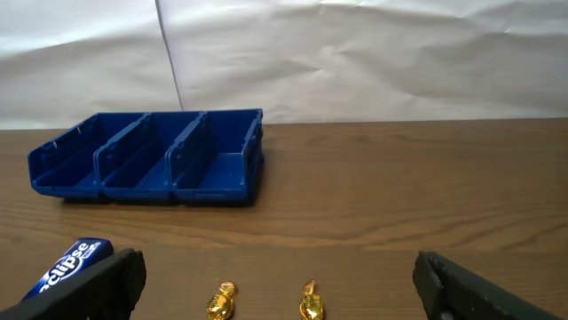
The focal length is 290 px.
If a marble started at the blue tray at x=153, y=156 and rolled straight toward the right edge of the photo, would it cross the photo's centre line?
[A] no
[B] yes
[B]
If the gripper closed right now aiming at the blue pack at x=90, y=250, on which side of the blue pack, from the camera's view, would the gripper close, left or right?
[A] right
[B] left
[A]
